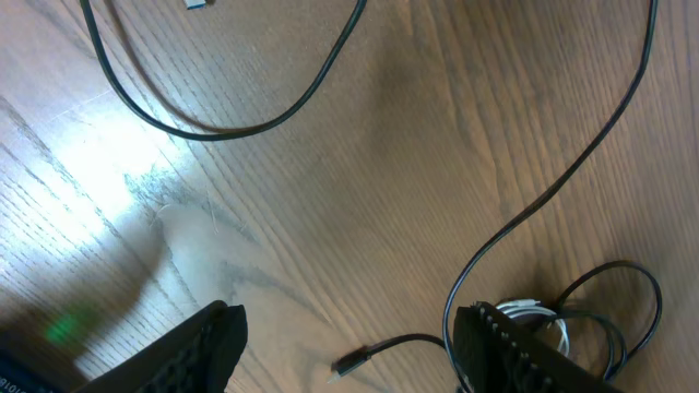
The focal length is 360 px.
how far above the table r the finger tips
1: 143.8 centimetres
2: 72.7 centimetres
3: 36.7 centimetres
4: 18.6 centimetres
4: 18.6 centimetres
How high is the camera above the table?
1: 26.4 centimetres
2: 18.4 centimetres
1: 26.4 centimetres
